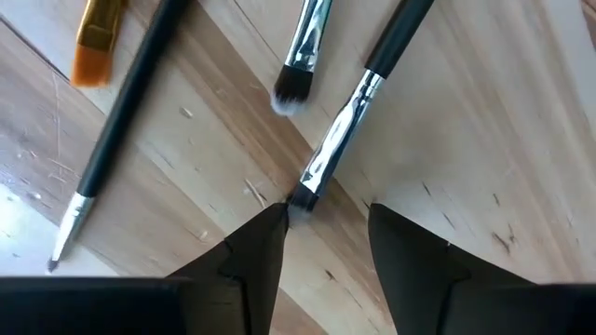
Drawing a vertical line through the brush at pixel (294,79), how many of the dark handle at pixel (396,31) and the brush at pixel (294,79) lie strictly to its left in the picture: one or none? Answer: none
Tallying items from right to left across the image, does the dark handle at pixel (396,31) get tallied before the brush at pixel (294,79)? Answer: yes
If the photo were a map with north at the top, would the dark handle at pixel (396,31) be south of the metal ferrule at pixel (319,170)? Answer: no
